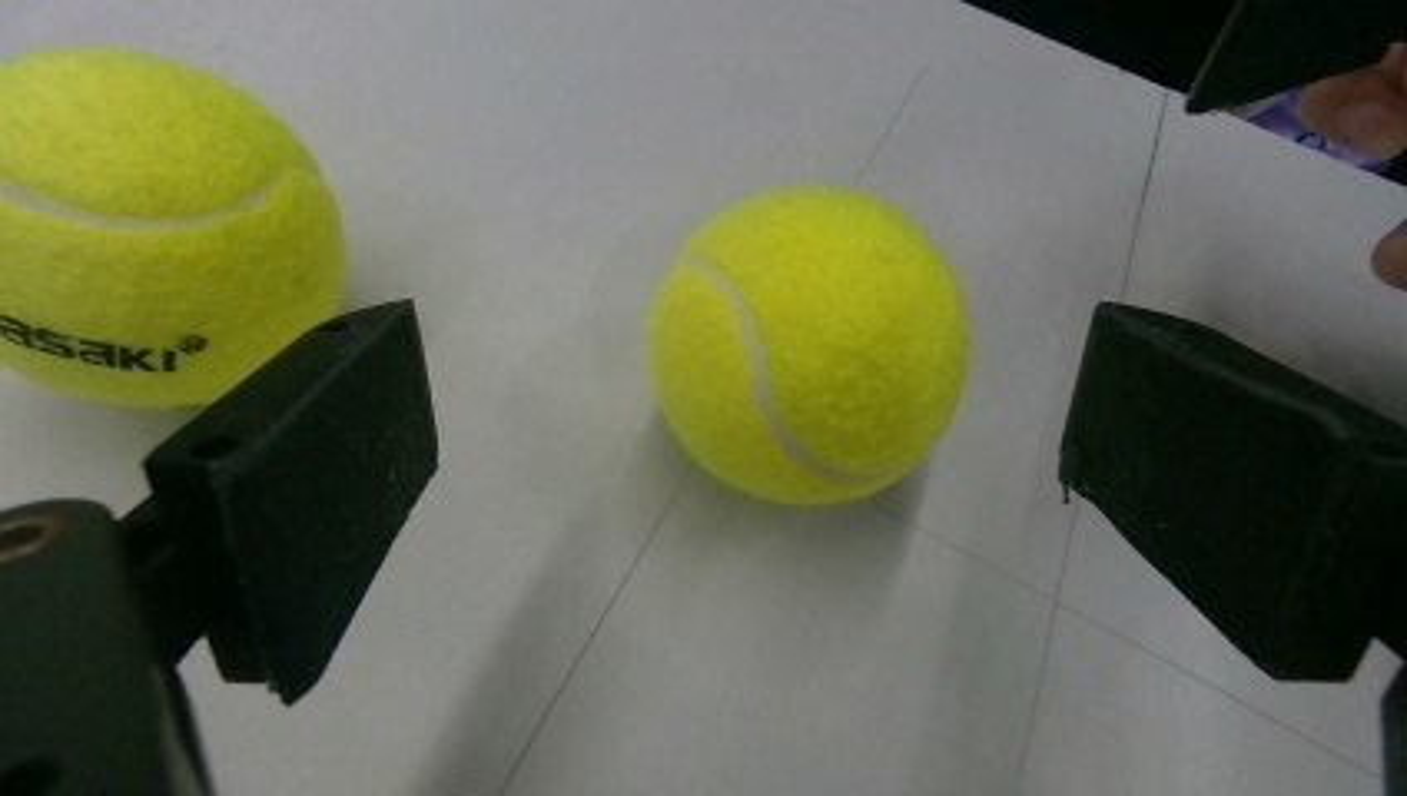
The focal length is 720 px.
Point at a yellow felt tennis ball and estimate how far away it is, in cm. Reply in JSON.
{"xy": [174, 266], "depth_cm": 11.6}
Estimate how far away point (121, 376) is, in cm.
12.3
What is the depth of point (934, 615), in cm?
16.4
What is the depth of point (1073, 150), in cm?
26.8
